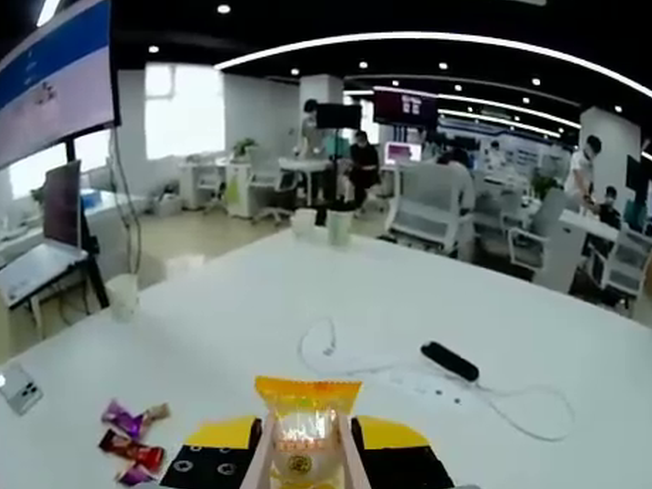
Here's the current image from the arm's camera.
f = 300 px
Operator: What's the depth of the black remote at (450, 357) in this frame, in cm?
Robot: about 46.0 cm
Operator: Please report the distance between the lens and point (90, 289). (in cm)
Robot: about 208.6 cm
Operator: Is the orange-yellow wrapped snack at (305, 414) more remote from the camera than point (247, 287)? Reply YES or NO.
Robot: NO
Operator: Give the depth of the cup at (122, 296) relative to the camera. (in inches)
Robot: about 20.0 in
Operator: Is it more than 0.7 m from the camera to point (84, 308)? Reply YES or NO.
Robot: YES
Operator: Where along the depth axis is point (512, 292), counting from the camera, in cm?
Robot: about 71.9 cm
